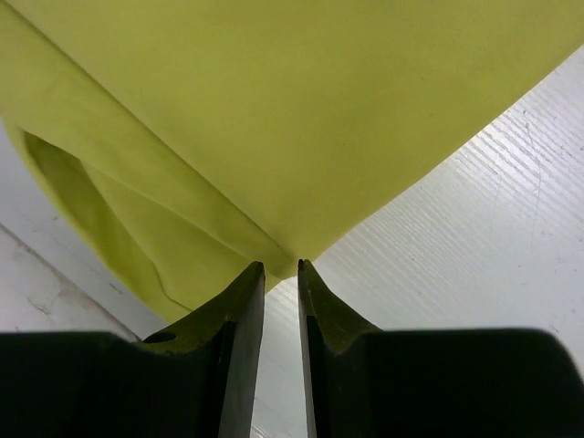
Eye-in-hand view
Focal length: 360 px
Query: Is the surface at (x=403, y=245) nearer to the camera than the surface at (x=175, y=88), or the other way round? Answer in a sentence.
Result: Between the surface at (x=175, y=88) and the surface at (x=403, y=245), the one that comes first in depth is the surface at (x=175, y=88).
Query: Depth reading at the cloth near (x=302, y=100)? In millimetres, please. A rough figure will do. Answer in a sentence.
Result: The distance from the camera to the cloth near (x=302, y=100) is 173 mm.
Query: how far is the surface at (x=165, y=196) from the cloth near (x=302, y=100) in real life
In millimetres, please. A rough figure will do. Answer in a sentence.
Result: Taking depth into account, the cloth near (x=302, y=100) and the surface at (x=165, y=196) are 81 mm apart.
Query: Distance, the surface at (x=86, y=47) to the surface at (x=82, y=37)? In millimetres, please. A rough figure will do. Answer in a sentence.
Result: The Euclidean distance from the surface at (x=86, y=47) to the surface at (x=82, y=37) measures 4 mm.
